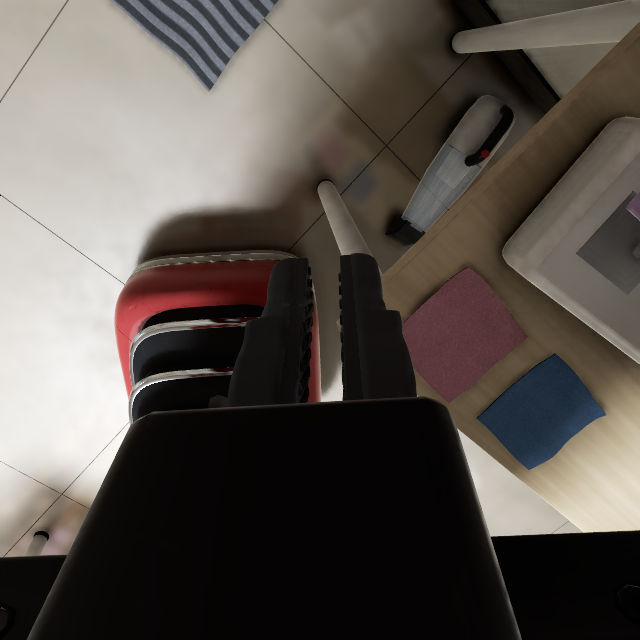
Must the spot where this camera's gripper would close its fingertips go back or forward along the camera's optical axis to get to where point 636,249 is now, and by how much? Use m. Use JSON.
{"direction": "forward", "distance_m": 0.305}

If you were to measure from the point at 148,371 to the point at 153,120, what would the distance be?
21.54 inches

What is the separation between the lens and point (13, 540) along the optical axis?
1.639m

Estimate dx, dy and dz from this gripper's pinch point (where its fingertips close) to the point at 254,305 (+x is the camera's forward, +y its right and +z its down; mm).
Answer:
(945, -139, -18)

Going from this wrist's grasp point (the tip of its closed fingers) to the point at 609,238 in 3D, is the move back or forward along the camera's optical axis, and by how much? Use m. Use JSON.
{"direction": "forward", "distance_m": 0.321}

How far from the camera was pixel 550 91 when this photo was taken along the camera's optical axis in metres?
1.096

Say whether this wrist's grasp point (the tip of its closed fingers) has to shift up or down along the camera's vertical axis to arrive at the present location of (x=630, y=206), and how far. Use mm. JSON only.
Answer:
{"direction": "up", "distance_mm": 73}

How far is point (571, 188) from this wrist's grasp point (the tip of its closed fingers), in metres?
0.415

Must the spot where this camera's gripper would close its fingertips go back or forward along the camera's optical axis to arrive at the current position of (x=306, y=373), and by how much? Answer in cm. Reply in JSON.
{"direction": "back", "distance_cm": 4.4}

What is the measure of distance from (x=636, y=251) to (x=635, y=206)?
0.295 ft

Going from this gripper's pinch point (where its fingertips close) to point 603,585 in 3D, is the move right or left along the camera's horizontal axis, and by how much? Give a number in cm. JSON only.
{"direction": "right", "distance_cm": 2.7}

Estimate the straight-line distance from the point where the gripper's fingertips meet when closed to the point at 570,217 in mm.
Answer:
394

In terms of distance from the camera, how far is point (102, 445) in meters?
1.517

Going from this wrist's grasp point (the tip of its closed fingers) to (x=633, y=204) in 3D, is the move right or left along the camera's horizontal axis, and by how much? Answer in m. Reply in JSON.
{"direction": "right", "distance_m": 0.234}

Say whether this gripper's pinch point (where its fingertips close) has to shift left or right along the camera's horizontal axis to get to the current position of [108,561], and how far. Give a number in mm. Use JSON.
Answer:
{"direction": "left", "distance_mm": 17}

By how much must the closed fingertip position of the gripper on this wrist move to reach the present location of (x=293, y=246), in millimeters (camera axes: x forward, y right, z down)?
(1145, -67, -169)

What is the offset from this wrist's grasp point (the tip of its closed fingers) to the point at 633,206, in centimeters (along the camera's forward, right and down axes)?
(23.3, 23.4, -7.3)

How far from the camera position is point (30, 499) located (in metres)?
1.577

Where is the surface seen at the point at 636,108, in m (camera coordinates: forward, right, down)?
(0.505, 0.300, -0.201)

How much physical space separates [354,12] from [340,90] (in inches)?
5.96
